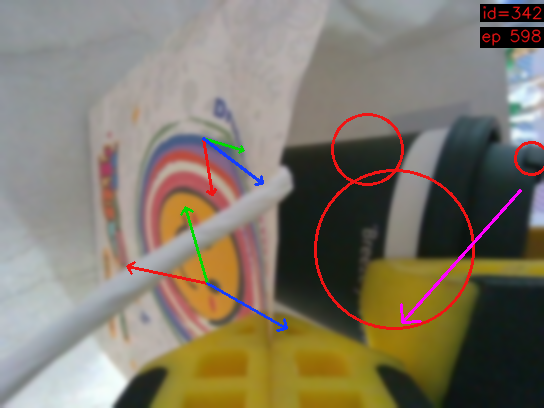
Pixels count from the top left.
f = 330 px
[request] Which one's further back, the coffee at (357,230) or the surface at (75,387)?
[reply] The surface at (75,387) lies farther out.
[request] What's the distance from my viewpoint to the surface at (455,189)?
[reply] About 82 millimeters.
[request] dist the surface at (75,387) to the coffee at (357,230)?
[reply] approx 294 millimeters
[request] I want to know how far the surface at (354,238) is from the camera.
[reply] The depth is 93 millimeters.
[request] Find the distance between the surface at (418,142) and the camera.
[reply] Roughly 93 millimeters.
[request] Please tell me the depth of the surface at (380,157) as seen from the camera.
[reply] Roughly 98 millimeters from the viewpoint.
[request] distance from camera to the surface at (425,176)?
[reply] Close to 86 millimeters.
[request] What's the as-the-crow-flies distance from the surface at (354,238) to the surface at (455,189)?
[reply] Just about 28 millimeters.
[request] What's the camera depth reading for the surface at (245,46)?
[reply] Estimated at 95 millimeters.
